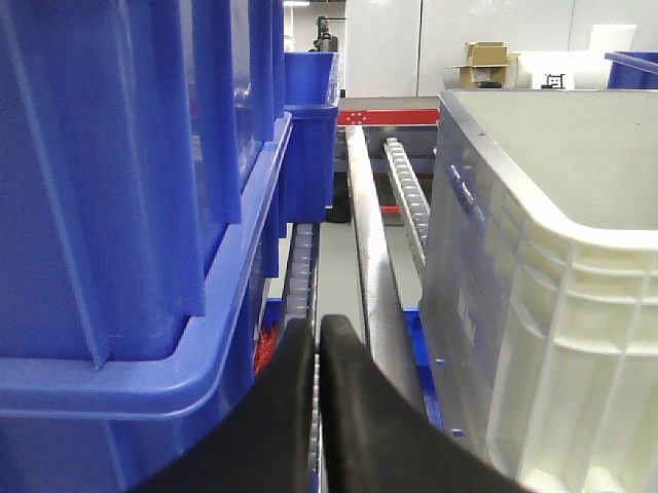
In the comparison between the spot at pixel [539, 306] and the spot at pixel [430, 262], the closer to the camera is the spot at pixel [539, 306].
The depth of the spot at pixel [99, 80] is 159 mm.
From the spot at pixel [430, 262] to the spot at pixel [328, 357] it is 383 mm.
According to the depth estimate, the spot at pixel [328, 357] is 96 mm from the camera.
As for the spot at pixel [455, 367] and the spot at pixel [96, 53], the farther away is the spot at pixel [455, 367].
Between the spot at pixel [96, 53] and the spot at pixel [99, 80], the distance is 8 mm.
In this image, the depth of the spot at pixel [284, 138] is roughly 524 mm.
